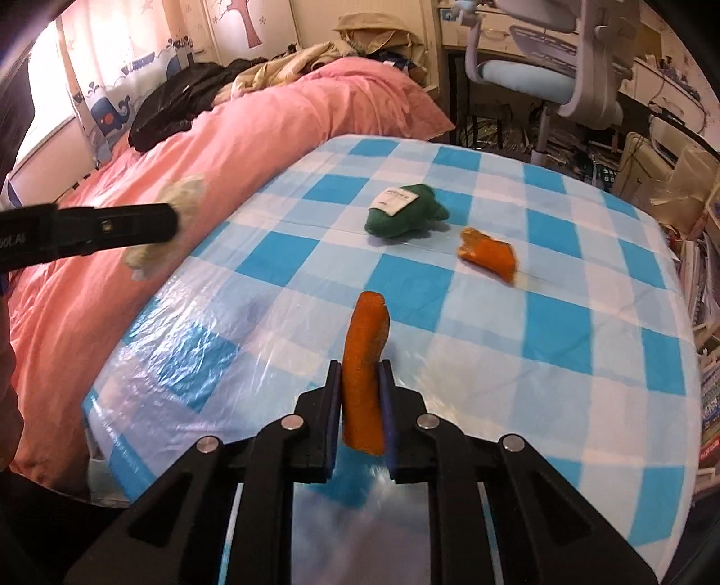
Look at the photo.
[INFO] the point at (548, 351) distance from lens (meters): 0.142
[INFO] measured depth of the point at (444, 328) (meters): 0.165
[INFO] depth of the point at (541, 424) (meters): 0.118
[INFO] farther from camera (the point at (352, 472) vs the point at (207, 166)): point at (207, 166)
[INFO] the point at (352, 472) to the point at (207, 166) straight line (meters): 0.362
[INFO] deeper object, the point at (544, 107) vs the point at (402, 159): point at (544, 107)
